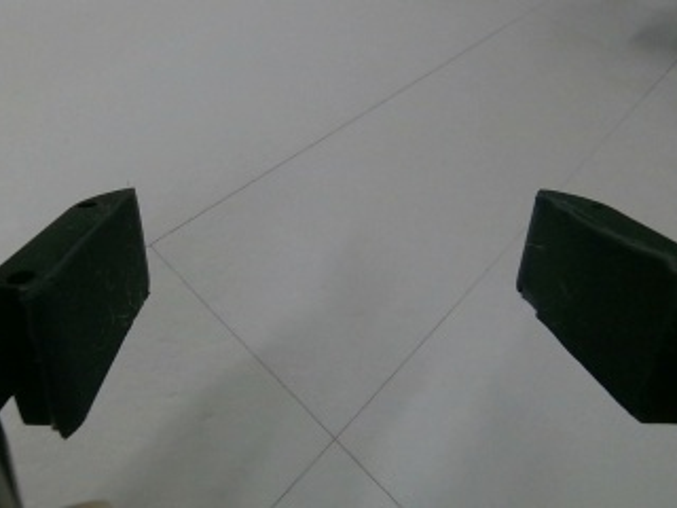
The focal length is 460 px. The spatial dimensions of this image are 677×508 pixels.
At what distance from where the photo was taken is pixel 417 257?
18.2 centimetres

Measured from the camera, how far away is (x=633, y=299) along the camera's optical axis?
0.248 feet

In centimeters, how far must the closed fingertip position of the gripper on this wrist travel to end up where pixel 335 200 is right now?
8.4

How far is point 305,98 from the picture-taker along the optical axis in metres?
0.225

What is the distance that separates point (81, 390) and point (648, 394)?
0.090 m

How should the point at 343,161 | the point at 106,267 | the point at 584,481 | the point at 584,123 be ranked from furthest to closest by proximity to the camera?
the point at 584,123 > the point at 343,161 > the point at 584,481 > the point at 106,267

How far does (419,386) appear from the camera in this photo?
5.93 inches

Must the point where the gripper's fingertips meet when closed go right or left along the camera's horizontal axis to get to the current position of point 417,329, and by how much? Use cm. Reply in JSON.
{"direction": "right", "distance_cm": 3.1}

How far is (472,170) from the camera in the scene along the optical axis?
0.217 m

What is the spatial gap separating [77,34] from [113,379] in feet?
0.616

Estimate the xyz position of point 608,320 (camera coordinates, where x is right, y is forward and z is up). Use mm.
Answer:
(45, 80, -11)

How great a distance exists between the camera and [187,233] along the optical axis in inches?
6.56

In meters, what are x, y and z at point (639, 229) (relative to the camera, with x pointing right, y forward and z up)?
(0.052, 0.083, 0.004)

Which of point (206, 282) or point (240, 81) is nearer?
point (206, 282)

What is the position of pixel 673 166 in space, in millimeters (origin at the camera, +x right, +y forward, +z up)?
(172, 248, 45)

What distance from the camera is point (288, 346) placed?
150 mm

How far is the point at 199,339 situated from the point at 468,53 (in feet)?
0.759

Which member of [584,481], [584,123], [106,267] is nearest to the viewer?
[106,267]

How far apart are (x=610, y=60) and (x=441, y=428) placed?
276 mm

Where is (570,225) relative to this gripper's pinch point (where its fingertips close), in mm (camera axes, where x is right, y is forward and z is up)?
(46, -20, 1)

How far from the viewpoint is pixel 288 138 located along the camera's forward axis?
0.206 meters

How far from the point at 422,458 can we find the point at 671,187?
0.195 m

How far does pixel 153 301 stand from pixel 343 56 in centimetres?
17.4

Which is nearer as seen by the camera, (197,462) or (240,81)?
(197,462)

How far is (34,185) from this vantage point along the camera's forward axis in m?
0.167

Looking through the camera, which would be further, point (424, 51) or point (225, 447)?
point (424, 51)

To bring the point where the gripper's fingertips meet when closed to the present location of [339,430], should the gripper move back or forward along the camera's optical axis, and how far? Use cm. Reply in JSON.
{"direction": "forward", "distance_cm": 3.0}
